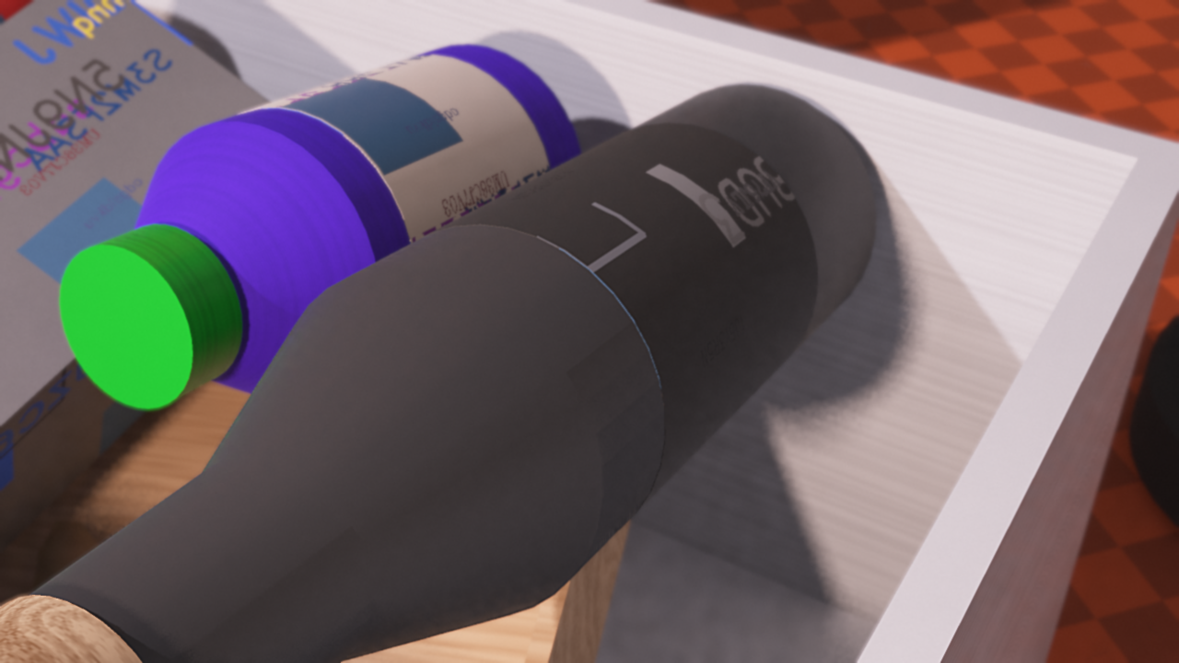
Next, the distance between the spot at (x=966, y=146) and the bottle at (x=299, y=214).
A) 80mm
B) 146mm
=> B)
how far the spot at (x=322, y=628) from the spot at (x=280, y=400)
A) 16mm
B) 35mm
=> B)
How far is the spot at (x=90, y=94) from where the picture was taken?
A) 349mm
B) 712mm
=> A)
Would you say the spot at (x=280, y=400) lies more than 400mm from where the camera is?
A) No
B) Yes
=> A)
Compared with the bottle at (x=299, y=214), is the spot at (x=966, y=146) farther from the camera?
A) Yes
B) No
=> A)
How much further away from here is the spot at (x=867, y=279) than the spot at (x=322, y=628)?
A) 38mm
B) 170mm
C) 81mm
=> B)
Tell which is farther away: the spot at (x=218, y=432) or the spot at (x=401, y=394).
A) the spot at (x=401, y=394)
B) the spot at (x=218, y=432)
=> B)
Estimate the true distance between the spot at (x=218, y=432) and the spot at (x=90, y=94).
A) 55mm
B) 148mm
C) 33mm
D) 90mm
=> D)
